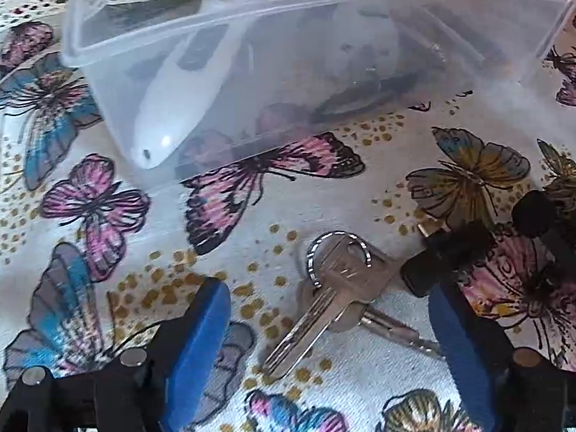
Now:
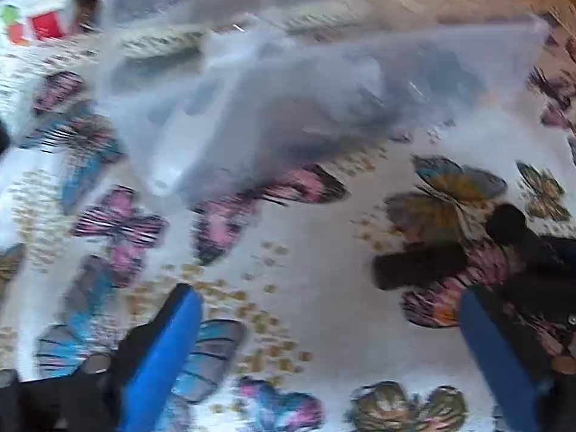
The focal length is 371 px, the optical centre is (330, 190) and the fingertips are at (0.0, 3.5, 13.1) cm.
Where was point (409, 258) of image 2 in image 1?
[435, 245]
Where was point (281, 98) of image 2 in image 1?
[288, 52]
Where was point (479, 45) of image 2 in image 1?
[496, 10]
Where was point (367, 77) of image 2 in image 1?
[382, 33]
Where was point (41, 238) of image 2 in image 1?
[5, 220]
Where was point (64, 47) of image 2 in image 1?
out of view
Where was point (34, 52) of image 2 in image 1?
[0, 1]
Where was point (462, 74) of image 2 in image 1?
[479, 41]
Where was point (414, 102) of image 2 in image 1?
[436, 66]
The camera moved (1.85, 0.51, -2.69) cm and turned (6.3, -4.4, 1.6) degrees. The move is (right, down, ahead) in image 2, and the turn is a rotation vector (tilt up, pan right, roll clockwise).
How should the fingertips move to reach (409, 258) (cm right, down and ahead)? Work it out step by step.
Match in image 1: (435, 245)
Lens distortion: small
With the camera's turn undone = (435, 245) rotated by (-6.3, 4.4, -1.6) degrees = (472, 286)
Disparity in x = 472 − 409 = 63 px
Pixels from centre = 472 − 330 = 142 px
Depth = (focal length × move right − pixels from centre × move ahead) ÷ disparity = (371 × 1.85 − 142 × (-2.69)) ÷ 63 = (686.35 − (-381.98)) ÷ 63 = 1068.33 ÷ 63 = 17.0 cm
Right of the camera = (x − centre x) × depth ÷ focal length = (409 − 330) × 17.0 ÷ 371 = 3.6 cm
Down from the camera = (y − centre y) × depth ÷ focal length = (258 − 190) × 17.0 ÷ 371 = 3.1 cm
From the fingertips = (right, down, depth) − fingertips = (3.6, 3.1, 17.0) − (0.0, 3.5, 13.1) = (3.6, -0.4, 3.9) cm
Between the fingers? no
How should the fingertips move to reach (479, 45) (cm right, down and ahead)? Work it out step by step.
Match in image 1: (496, 10)
Lens distortion: too large to triangulate
Depth by eye ≈ 18.1 cm
Right of the camera ≈ 8.2 cm
Down from the camera ≈ -8.0 cm
From the fingertips = (right, down, depth) − fingertips = (8.2, -8.0, 18.1) − (0.0, 3.5, 13.1) = (8.2, -11.5, 5.0) cm
Between the fingers? no
